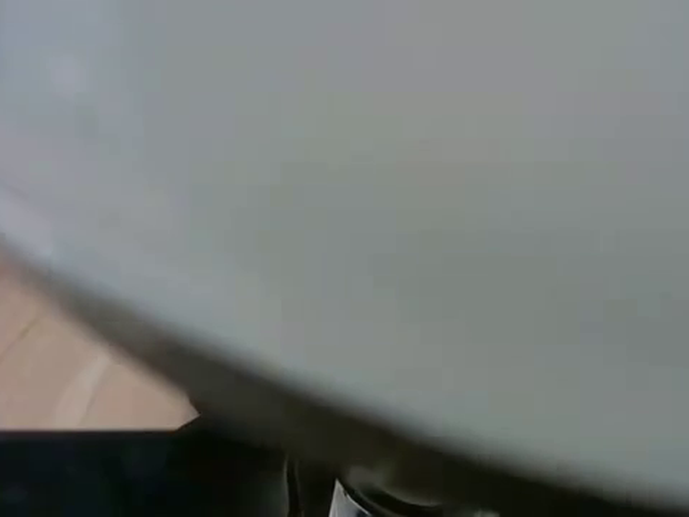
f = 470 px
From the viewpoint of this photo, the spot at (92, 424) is 191 mm away.
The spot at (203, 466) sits 38 mm from the camera.
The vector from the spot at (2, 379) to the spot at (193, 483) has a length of 212 mm.
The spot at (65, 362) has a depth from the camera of 213 mm.
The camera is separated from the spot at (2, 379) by 202 mm.
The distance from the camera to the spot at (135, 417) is 196 mm.
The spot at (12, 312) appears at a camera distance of 233 mm.
